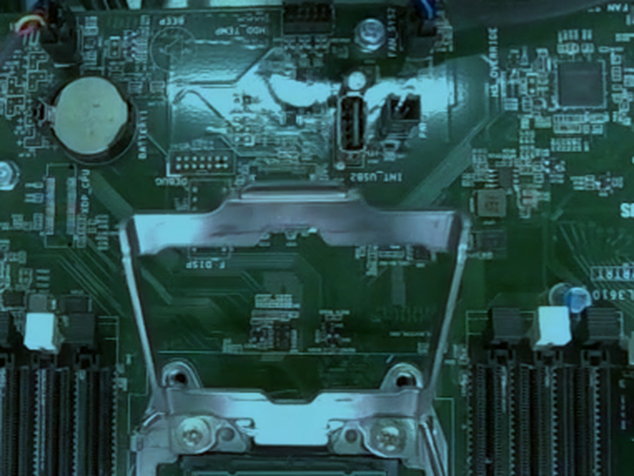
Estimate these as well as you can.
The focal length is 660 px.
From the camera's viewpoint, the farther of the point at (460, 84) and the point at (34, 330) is the point at (460, 84).
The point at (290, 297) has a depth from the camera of 0.164 metres.
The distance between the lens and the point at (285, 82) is 0.171 metres.
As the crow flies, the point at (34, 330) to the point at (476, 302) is 0.106 metres.
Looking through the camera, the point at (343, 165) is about 0.169 metres away.
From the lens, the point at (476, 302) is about 0.166 metres away.
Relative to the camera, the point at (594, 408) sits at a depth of 0.160 metres.
